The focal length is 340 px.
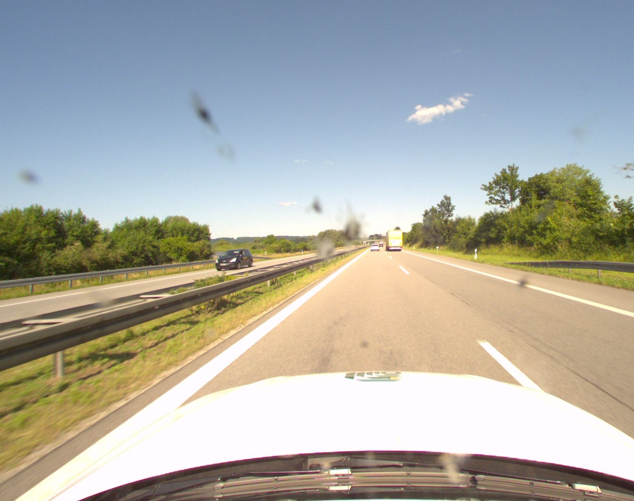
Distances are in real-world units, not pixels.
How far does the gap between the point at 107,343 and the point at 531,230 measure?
27.8 meters

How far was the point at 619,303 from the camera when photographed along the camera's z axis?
7379 mm

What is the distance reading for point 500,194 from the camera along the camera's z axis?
31.6 m

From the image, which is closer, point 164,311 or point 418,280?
point 164,311

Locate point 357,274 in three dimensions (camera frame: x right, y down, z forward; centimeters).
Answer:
(218, 119, 1730)

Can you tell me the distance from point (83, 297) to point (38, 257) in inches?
752

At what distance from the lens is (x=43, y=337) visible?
13.2 feet

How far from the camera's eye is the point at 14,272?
2890 cm

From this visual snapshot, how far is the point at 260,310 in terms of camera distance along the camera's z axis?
8.31 meters

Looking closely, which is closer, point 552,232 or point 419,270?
point 419,270

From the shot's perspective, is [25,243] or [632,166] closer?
[632,166]

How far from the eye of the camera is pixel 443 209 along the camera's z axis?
56.8 meters

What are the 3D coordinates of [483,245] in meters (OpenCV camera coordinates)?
(18.62, -0.47, 35.99)

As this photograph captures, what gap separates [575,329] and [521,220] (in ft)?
88.8

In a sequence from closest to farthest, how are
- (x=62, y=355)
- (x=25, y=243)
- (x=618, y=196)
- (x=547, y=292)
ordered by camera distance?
(x=62, y=355), (x=547, y=292), (x=618, y=196), (x=25, y=243)

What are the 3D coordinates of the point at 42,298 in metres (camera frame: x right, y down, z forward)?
(-11.10, 1.93, 16.24)

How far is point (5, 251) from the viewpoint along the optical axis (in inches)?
1110

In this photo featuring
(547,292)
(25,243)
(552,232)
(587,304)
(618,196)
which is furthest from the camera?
(25,243)

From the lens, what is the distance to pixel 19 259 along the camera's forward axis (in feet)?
94.3

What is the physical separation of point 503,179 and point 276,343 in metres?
33.2

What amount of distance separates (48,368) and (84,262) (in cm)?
3112

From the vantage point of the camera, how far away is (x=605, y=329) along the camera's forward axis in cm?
524

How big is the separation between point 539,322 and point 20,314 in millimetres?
13487
